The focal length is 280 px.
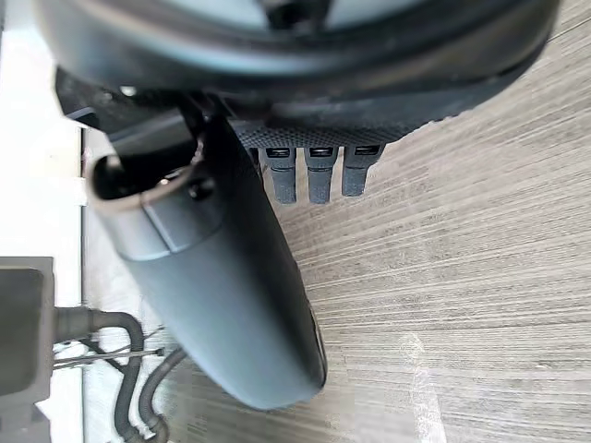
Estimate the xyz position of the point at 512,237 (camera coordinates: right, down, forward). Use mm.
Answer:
(383, 24, 499)

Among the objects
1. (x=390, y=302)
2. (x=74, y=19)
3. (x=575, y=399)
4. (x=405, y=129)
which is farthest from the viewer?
(x=390, y=302)

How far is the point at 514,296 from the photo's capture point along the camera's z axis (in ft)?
1.623

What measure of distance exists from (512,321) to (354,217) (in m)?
0.380

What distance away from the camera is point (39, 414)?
19.25 inches

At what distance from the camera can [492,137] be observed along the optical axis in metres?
0.523

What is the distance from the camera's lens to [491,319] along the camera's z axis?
0.517m

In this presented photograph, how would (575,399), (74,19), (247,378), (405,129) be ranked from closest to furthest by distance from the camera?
(74,19), (247,378), (405,129), (575,399)

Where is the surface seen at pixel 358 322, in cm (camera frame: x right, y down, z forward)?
(14.9, 24.8, 70.4)

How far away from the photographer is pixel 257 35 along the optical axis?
1.53 inches

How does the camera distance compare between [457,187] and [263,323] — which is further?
[457,187]

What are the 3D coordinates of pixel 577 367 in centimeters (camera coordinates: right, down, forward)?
(44.6, 23.0, 43.3)

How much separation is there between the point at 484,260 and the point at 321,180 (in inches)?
19.93

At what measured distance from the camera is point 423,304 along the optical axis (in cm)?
60.1

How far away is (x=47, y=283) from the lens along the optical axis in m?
0.570

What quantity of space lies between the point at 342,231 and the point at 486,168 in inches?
13.60

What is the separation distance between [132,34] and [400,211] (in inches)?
25.65

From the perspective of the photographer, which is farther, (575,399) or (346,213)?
(346,213)

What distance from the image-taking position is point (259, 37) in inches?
1.54

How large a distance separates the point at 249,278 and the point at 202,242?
0.037ft

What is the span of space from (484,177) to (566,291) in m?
0.230

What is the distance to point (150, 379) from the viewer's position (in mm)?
749

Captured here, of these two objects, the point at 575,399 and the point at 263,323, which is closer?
the point at 263,323
